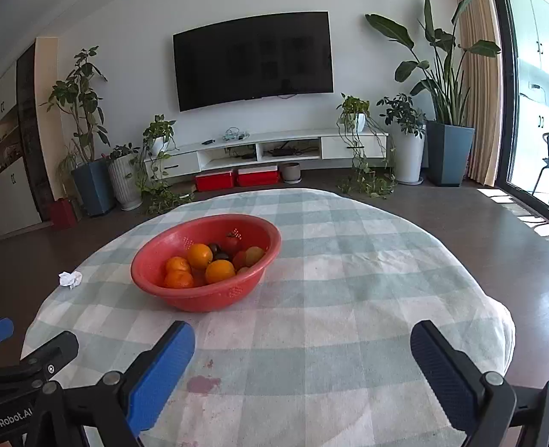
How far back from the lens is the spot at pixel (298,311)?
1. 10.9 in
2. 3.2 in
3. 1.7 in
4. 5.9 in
1
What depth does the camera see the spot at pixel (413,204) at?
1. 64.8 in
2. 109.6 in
1
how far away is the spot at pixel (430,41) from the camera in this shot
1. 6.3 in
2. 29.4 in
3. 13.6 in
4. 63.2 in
4
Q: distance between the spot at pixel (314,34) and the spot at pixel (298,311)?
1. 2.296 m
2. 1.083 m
1
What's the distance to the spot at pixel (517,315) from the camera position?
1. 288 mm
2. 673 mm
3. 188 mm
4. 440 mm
2
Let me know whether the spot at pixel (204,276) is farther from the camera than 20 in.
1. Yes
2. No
2
